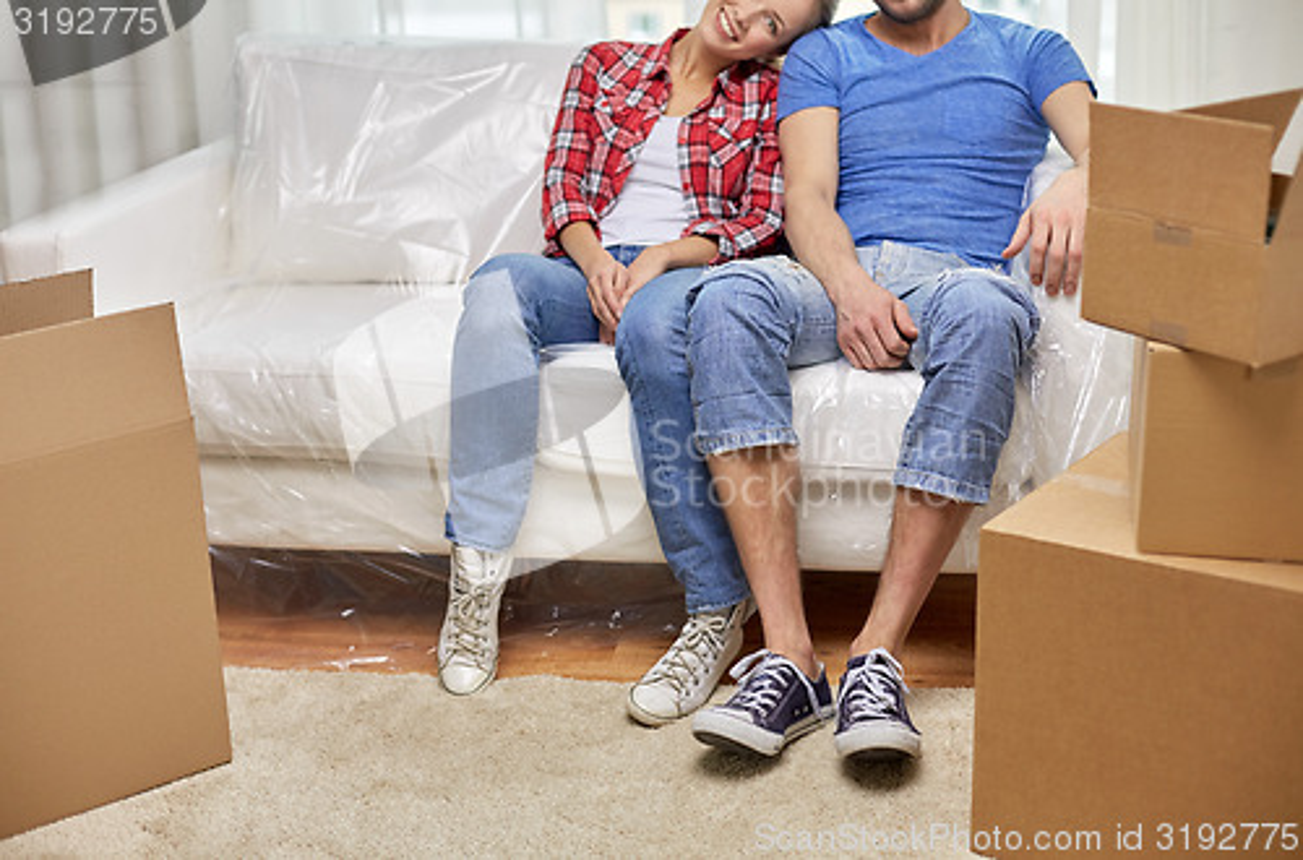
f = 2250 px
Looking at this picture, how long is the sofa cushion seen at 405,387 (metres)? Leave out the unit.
1.31
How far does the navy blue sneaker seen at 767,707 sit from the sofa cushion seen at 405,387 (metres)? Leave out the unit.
0.79
